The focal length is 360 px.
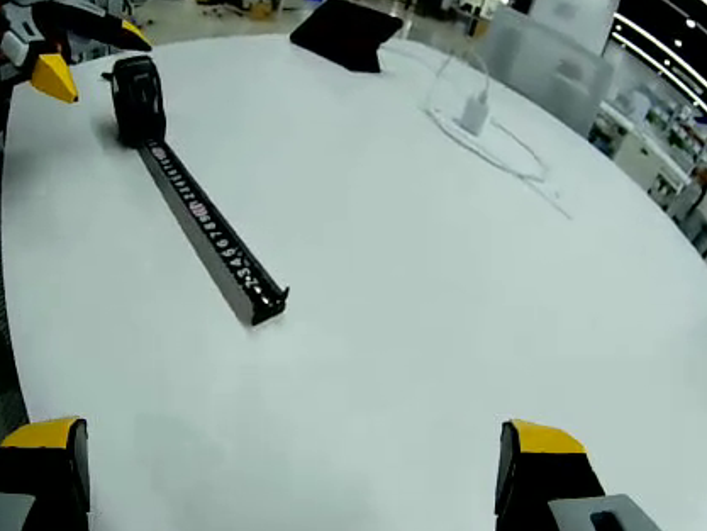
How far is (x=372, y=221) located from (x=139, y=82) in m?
0.261

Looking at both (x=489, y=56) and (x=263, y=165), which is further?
(x=489, y=56)

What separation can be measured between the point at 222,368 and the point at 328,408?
0.063 meters

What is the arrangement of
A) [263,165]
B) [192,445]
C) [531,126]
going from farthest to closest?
1. [531,126]
2. [263,165]
3. [192,445]

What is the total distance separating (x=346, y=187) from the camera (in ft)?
1.070

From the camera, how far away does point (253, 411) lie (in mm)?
177

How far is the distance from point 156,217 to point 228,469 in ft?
0.623

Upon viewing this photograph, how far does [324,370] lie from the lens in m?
0.205

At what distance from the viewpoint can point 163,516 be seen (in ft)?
0.408

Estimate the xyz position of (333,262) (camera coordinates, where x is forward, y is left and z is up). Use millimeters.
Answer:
(262, 15, 2)

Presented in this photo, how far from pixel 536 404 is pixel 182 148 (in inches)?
14.89

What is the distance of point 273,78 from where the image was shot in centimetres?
46.9

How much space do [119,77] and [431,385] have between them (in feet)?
1.262

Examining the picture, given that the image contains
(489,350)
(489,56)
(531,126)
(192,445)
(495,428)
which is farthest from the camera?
(489,56)

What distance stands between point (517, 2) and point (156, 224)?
5386 millimetres

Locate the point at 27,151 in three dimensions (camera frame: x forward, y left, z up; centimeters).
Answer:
(25.1, 34.1, 12.1)

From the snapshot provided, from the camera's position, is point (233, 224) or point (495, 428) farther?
point (233, 224)

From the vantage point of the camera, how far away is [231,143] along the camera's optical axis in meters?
0.330

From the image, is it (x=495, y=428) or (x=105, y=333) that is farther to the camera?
(x=495, y=428)

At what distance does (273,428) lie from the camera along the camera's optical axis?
0.174 m

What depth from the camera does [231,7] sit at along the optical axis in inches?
132.72

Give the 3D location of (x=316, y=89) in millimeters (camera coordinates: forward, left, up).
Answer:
(475, 47, 255)

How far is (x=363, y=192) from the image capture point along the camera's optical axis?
1.077 feet
